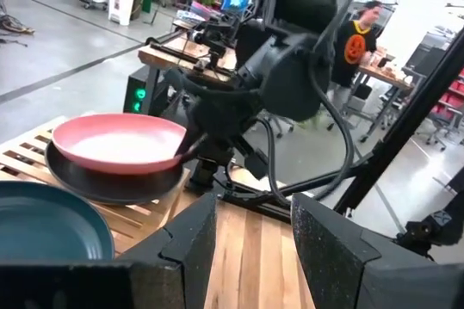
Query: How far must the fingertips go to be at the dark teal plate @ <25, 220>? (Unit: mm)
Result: 292
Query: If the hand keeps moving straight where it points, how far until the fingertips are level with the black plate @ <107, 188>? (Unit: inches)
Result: 9.1
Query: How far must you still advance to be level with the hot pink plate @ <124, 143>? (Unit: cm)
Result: 32.2
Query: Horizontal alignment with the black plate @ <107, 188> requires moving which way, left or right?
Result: left
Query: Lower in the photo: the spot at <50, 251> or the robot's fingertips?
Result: the spot at <50, 251>
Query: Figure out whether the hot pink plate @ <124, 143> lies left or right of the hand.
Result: left
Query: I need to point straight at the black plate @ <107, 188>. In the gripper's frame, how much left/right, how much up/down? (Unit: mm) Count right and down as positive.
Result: -176, 108
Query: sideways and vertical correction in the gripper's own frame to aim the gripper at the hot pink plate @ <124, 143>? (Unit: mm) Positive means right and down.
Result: -182, 74
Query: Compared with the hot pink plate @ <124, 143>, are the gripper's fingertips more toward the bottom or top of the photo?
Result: bottom
